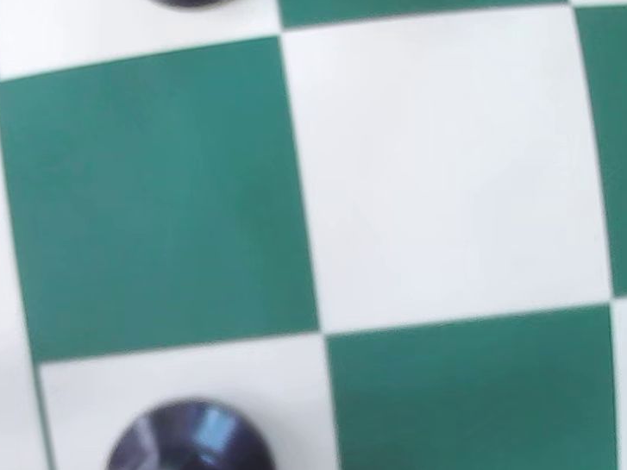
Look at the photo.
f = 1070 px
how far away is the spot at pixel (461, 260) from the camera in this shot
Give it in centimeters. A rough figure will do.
About 13 centimeters.

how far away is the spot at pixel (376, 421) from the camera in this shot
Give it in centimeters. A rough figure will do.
About 13 centimeters.

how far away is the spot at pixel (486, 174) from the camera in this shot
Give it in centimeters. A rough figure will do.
About 13 centimeters.

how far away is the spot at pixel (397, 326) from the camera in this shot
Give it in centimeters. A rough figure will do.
About 13 centimeters.

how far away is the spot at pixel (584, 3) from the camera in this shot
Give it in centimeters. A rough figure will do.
About 13 centimeters.

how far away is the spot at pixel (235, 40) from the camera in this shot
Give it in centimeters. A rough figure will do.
About 13 centimeters.

